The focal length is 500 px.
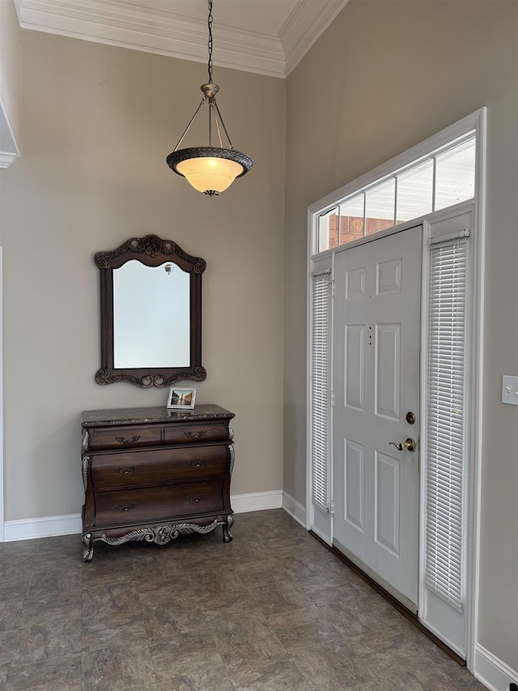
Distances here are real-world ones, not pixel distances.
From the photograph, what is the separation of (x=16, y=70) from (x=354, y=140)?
244 cm

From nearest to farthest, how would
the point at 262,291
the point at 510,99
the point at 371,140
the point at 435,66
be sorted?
1. the point at 510,99
2. the point at 435,66
3. the point at 371,140
4. the point at 262,291

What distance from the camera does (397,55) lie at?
2.80 meters

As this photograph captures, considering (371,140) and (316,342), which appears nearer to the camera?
(371,140)

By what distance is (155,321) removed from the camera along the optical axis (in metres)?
4.02

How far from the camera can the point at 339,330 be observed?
346 centimetres

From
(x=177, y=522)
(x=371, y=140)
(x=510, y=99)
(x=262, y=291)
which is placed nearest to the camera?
(x=510, y=99)

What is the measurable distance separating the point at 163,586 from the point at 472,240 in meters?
2.66

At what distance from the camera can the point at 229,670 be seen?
2305 millimetres

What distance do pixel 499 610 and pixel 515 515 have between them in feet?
1.43

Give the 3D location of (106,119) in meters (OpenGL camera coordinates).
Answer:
(-1.21, 1.79, -3.92)

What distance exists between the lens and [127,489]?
3.49 metres

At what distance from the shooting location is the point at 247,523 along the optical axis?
161 inches

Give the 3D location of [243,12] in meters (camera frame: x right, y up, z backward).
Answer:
(-0.12, 2.59, -3.86)

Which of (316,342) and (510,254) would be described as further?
(316,342)

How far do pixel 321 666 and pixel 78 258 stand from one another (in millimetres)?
3160

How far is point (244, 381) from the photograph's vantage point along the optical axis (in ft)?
14.3

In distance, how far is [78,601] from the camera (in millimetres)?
2902

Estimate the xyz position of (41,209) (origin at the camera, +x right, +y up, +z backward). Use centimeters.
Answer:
(-165, 103, -376)

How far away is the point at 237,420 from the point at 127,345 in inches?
45.5

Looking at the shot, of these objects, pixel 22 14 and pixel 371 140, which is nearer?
pixel 371 140

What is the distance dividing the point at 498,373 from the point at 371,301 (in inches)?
42.4

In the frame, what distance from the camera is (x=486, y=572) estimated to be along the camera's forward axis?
217 cm
